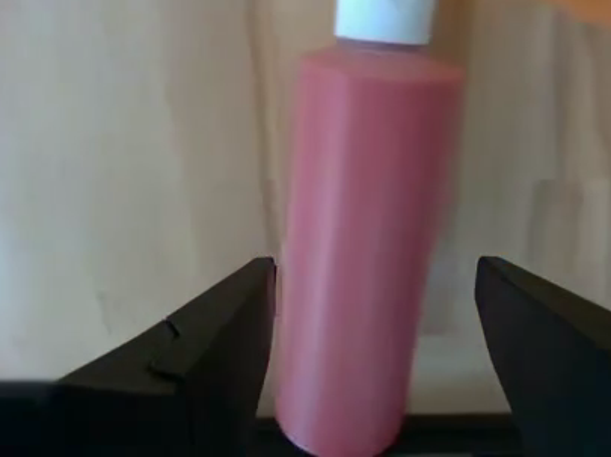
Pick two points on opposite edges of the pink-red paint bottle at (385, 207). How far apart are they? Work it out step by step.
Actual span ≈ 4.7 cm
Endpoints: (290, 199), (440, 212)
Apparent span = √((440 − 290)² + (212 − 199)²) = 151 px
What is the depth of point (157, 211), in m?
0.189
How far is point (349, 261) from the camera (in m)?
0.144
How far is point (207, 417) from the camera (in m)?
0.065
